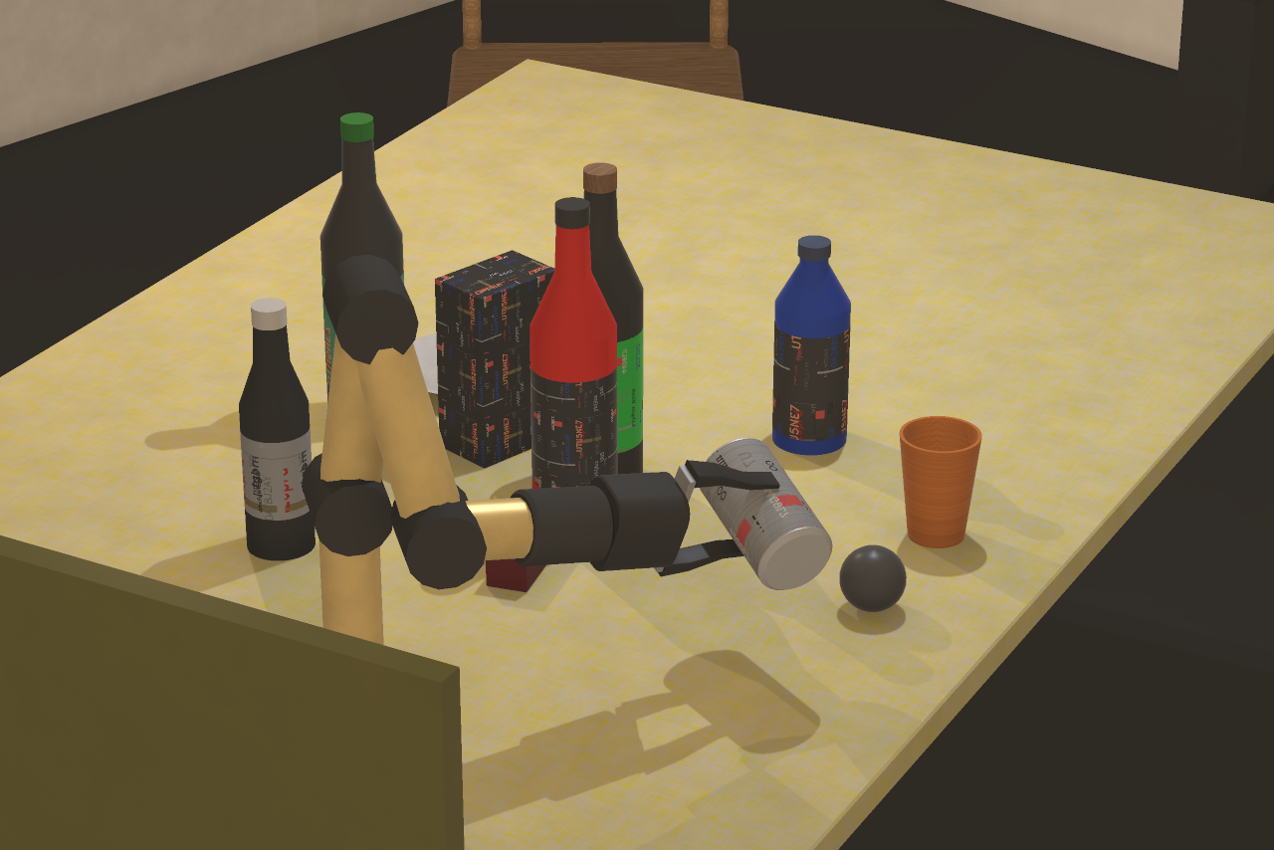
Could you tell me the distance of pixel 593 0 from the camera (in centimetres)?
671.7

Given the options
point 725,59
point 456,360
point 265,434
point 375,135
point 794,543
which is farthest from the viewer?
point 375,135

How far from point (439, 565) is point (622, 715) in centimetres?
23.4

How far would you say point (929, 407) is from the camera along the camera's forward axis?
3.171 metres

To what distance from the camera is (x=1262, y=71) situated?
562.4 cm

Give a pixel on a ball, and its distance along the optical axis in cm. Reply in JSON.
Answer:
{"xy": [873, 578], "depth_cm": 278.5}

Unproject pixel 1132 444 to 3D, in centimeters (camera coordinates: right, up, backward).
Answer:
(46.1, -1.8, -310.2)

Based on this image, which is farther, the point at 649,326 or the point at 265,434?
the point at 649,326

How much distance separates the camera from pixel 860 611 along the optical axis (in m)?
2.821

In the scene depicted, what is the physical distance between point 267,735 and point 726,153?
6.128 feet

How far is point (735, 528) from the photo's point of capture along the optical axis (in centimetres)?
268.0

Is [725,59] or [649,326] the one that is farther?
[725,59]

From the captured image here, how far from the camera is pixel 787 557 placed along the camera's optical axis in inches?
104.43

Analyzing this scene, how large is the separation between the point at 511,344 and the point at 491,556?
493 millimetres

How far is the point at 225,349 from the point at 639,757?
2.805 ft

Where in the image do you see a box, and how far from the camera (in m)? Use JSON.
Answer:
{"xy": [487, 355], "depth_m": 3.009}

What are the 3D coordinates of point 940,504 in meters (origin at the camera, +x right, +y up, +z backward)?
(0.264, -0.069, -2.895)

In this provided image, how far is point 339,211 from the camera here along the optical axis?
3041mm

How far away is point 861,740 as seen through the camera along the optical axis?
2637mm
